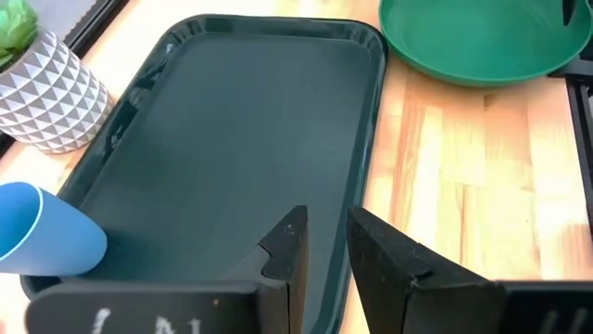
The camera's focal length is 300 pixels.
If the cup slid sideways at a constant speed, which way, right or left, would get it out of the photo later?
Right
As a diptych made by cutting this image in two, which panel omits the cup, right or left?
Right
